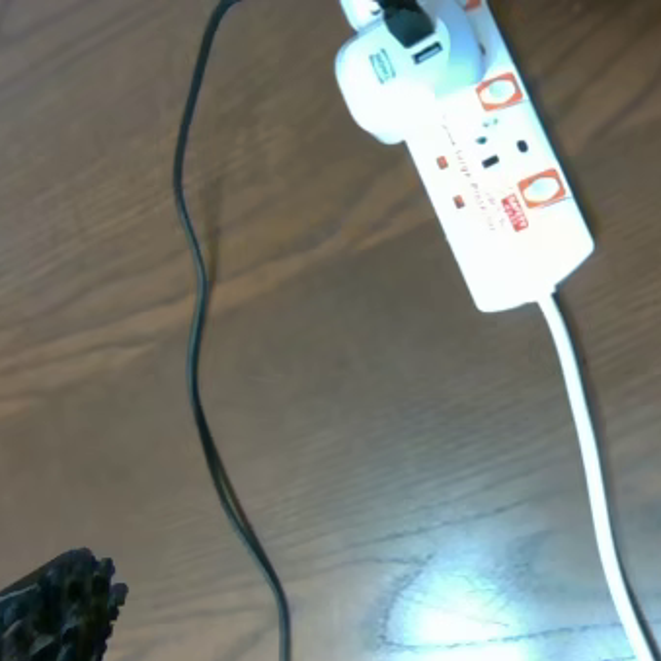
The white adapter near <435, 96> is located 25.1 centimetres from the end effector's fingertips.
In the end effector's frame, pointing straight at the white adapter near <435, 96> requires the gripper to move up.
